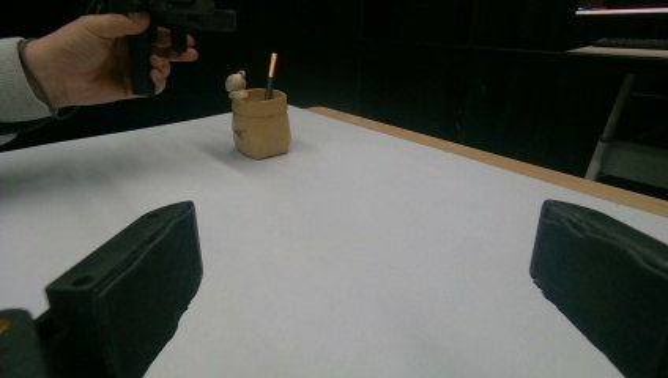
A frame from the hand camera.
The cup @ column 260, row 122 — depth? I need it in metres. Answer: 0.431 m
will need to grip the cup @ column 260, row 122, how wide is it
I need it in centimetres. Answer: 7.1 cm
